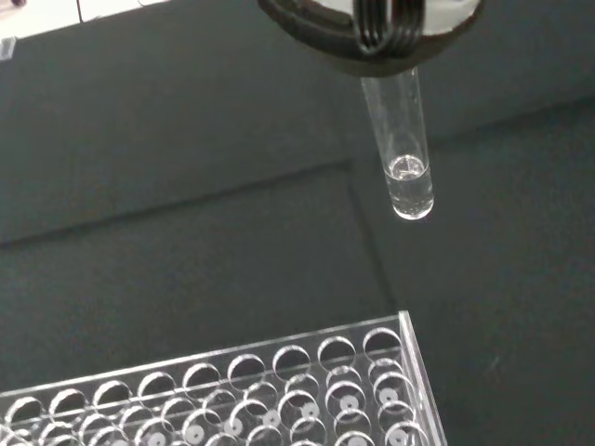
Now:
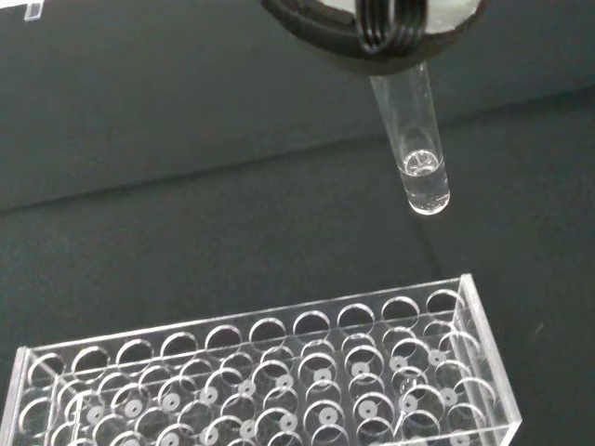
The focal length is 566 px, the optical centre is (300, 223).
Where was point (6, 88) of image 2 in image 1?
out of view
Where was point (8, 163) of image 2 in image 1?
out of view
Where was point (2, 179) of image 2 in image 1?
out of view
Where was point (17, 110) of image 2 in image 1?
out of view
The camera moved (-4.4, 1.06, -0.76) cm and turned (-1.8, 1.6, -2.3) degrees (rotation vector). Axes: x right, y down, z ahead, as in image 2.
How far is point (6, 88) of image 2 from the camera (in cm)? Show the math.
In image 1: out of view, so can't triangulate
Depth by eye ≈ 57.9 cm
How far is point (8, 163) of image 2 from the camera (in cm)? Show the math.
In image 1: out of view, so can't triangulate
Depth by eye ≈ 51.1 cm
